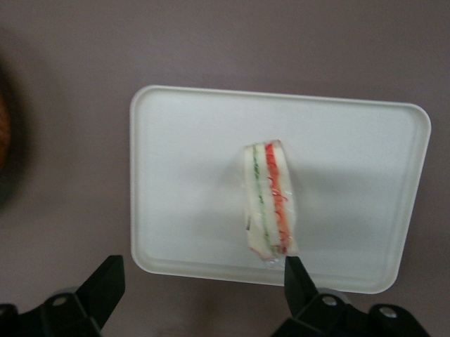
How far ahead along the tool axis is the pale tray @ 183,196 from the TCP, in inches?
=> That'd be 9 in.
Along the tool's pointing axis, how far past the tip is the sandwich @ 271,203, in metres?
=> 0.15 m forward.
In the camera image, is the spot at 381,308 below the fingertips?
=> Yes.
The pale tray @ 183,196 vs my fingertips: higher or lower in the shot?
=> In the shot, the pale tray @ 183,196 appears higher than the fingertips.
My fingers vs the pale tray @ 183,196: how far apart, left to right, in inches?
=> It's 2 in left.
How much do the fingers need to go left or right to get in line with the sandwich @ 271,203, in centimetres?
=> It's 6 cm right.
